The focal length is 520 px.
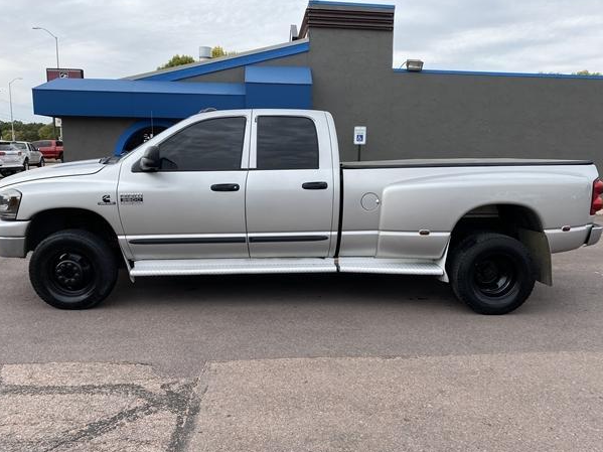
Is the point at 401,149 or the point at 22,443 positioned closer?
the point at 22,443

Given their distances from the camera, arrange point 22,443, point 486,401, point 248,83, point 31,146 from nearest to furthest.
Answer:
point 22,443
point 486,401
point 248,83
point 31,146

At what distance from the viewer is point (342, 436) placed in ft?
9.97

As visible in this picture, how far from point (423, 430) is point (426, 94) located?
39.4 ft

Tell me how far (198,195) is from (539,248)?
356cm

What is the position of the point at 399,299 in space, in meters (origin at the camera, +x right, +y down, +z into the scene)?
(1.09, 0.82, 5.79)

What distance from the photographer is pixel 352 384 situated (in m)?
3.69

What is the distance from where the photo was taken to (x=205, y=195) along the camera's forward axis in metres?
5.11

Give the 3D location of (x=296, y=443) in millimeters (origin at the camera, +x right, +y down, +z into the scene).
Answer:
(-29, 1250, 2963)

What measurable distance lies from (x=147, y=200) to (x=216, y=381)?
6.97ft

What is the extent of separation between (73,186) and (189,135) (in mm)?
1237

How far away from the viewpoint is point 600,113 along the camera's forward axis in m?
14.7

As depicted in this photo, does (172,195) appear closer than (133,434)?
No

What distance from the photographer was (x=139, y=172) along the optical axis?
202 inches

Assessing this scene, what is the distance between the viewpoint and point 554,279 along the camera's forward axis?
6882 millimetres

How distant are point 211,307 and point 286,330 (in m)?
1.03

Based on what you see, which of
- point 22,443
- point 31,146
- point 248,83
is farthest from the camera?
point 31,146

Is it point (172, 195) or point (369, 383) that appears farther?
point (172, 195)

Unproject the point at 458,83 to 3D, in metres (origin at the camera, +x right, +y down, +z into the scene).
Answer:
(4.18, -3.81, 13.88)

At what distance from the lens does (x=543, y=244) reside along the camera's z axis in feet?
17.6

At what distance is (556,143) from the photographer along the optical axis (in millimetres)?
14518

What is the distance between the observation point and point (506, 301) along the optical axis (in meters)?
5.29

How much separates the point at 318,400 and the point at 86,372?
1759 millimetres
